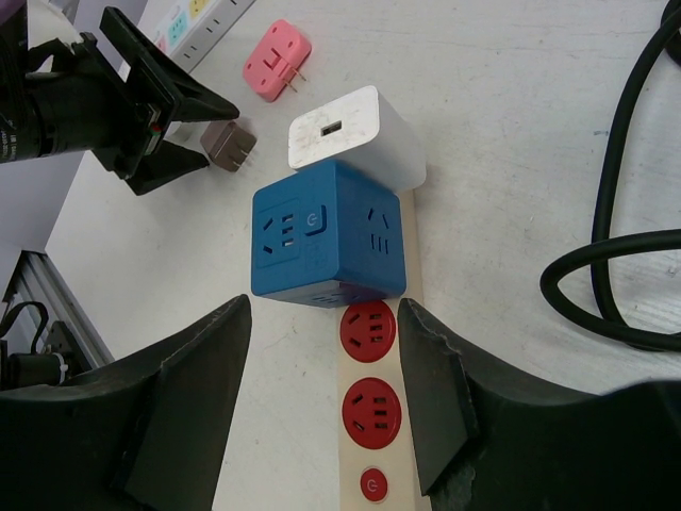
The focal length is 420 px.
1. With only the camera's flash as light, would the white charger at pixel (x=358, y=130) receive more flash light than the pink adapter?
Yes.
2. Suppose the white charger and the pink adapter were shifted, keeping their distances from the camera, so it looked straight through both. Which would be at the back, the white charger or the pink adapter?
The pink adapter.
